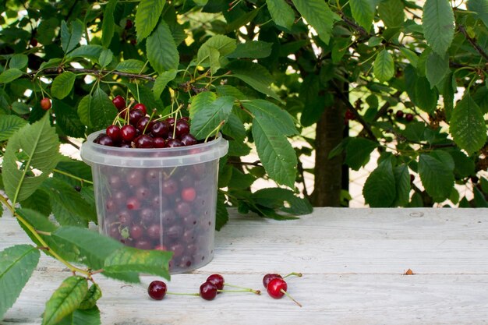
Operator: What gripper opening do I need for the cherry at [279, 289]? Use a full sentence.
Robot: The real-world width of the cherry at [279, 289] is close to 0.8 inches.
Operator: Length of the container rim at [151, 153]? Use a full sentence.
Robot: Physically, the container rim at [151, 153] is about 5.9 inches in length.
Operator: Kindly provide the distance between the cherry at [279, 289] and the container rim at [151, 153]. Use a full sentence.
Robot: The Euclidean distance from the cherry at [279, 289] to the container rim at [151, 153] measures 7.3 inches.
